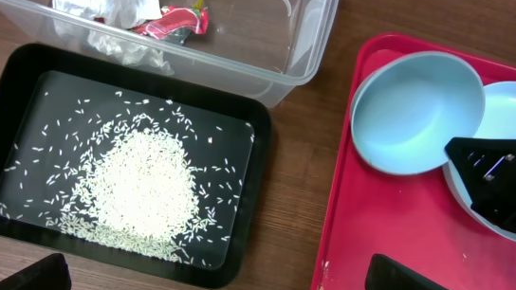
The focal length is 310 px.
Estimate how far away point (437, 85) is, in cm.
33.2
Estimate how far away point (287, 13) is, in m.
0.380
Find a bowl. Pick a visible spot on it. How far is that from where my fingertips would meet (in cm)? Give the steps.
Where the fingertips would meet: pixel (217, 270), depth ≈ 9.5 cm
Bowl: pixel (421, 99), depth ≈ 34.7 cm
Ahead = object depth - fingertip depth = 34.7 - 9.5 = 25.2 cm
Right of the fingertips ≈ 23.0 cm
Down from the fingertips ≈ -10.4 cm
Total distance = sqrt(ahead^2 + right^2 + down^2) = sqrt(25.2^2 + 23.0^2 + (-10.4)^2) = 35.7 cm
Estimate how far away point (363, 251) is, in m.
0.332
